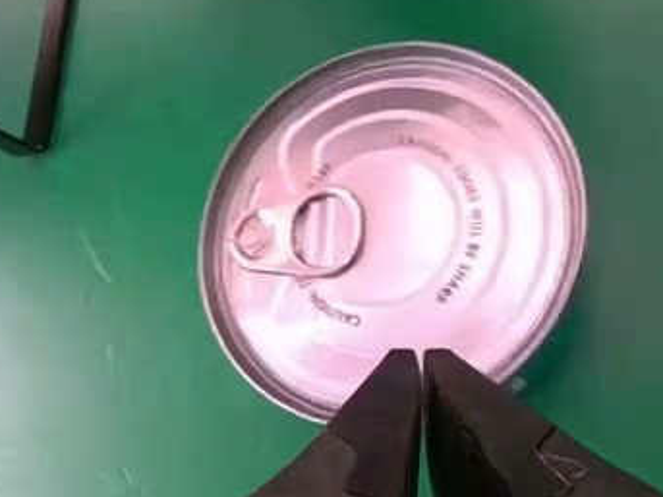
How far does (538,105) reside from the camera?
123mm

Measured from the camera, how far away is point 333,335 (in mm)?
126

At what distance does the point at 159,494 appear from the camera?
0.170 meters

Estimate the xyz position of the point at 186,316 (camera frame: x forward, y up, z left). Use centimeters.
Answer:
(18.3, -2.0, 4.2)

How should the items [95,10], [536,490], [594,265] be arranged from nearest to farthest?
[536,490], [594,265], [95,10]

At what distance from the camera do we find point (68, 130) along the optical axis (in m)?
0.224

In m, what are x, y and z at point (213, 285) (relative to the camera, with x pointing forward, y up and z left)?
(0.137, -0.008, 0.025)

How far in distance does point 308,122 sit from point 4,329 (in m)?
0.135

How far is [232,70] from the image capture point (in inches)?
7.96

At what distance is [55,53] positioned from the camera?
236 mm

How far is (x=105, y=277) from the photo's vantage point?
198 mm

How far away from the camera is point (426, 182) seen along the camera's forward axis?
5.05 inches

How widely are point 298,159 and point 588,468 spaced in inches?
3.62

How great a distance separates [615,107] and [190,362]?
13.1cm

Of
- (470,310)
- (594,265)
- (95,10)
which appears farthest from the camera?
(95,10)

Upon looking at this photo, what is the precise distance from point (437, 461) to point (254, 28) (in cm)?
15.8

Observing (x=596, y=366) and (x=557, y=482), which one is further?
(x=596, y=366)

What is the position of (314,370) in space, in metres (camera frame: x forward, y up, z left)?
(0.126, -0.025, 0.003)

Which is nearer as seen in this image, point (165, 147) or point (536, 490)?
point (536, 490)

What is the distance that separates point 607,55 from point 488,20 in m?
0.034

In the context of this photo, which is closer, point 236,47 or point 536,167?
point 536,167

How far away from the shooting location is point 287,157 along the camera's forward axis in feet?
0.451
